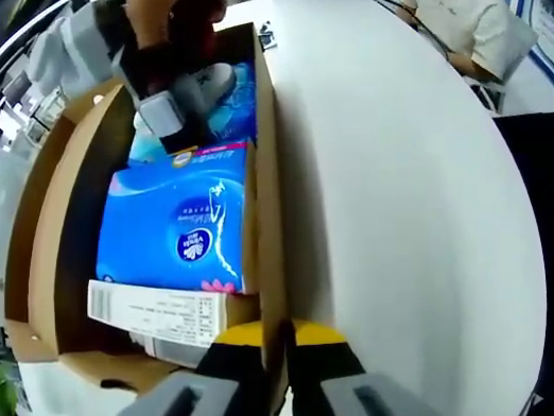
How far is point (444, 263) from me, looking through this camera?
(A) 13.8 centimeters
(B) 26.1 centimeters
A

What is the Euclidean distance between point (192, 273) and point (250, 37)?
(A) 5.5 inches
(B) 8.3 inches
B

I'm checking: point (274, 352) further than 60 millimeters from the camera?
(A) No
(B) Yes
B

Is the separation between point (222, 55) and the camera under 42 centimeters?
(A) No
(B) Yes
B

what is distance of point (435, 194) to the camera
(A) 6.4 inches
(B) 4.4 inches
A

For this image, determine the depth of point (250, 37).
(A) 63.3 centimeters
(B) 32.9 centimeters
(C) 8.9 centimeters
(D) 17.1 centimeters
D

